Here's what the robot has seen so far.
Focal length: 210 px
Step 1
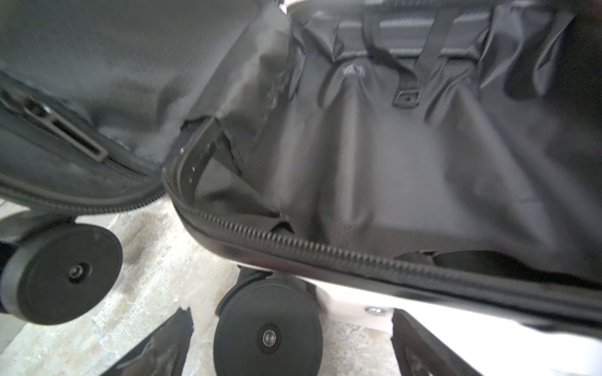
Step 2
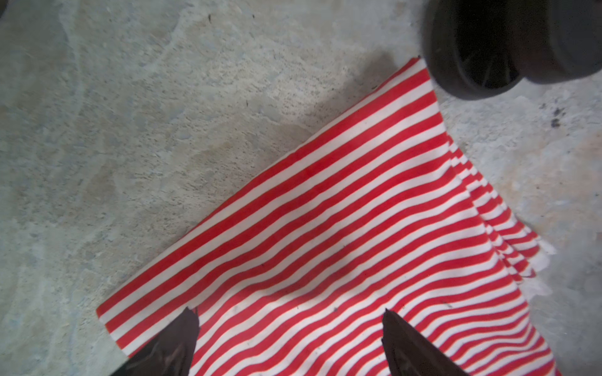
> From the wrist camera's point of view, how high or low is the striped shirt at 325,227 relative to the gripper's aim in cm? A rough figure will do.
I'd say 2 centimetres up.
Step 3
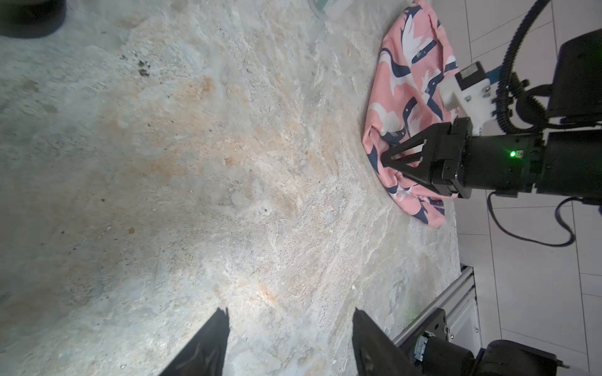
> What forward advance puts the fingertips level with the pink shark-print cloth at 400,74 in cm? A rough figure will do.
34 centimetres or so.
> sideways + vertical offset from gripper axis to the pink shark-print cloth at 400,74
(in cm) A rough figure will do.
I'd say 19 centimetres to the right and 10 centimetres up.
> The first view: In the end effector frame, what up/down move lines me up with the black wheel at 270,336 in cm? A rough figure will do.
Go 2 centimetres down.
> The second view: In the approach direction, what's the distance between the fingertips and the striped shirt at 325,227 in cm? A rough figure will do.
4 centimetres forward.
